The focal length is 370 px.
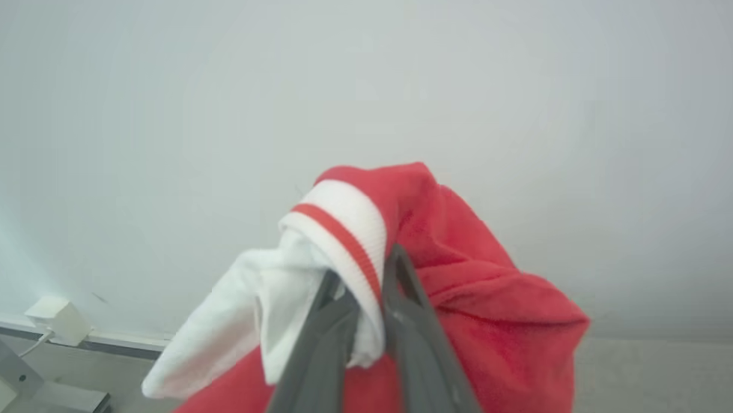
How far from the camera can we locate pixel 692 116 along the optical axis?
0.310m

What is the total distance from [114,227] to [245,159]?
9.50 inches

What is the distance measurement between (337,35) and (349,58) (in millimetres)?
21

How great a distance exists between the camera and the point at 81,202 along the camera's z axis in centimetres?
46.6

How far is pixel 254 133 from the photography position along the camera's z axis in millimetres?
384

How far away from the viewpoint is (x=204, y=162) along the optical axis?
409 millimetres

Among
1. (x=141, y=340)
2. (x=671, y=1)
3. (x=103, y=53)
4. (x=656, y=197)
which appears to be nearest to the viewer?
(x=671, y=1)

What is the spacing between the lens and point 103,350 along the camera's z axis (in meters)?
0.614

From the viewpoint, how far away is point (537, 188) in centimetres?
35.9

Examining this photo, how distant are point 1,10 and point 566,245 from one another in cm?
65.6

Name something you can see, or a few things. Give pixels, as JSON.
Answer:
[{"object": "garment", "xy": [491, 309]}]

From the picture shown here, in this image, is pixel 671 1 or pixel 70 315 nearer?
pixel 671 1

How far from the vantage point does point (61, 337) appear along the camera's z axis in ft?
2.013

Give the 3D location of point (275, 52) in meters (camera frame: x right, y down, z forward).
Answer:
(-0.086, -0.144, 0.347)

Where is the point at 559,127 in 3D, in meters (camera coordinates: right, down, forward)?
(0.174, -0.071, 0.332)

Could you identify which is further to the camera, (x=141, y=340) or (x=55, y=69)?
(x=141, y=340)

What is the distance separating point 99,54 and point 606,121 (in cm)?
50.4

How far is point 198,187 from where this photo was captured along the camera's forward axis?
0.425 m
